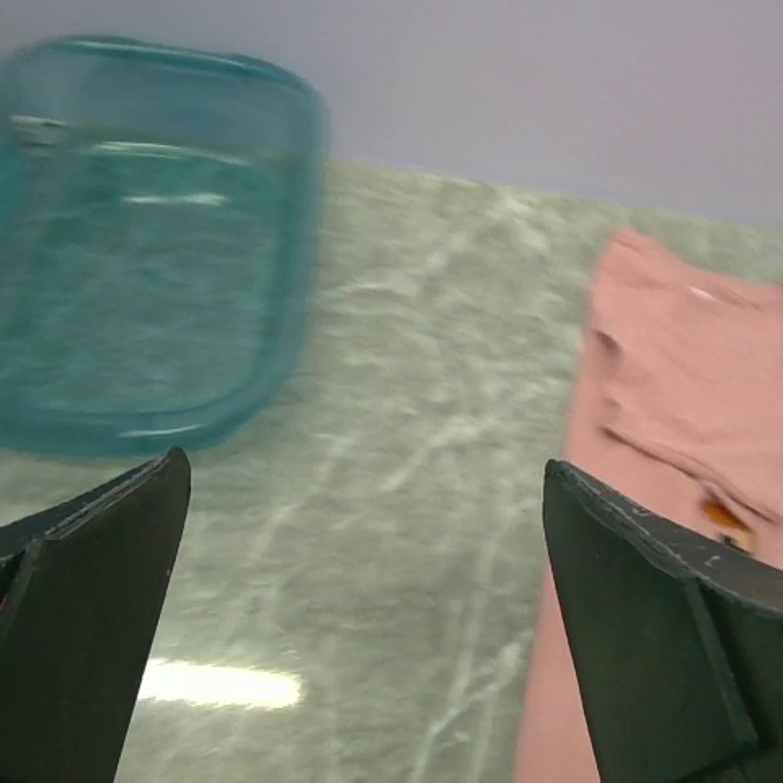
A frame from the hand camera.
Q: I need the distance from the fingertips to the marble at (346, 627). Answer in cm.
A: 26.3
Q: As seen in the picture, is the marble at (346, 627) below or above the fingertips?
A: below
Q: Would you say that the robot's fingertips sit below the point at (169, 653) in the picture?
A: no
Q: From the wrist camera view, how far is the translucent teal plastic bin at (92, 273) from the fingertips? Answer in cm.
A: 42.5
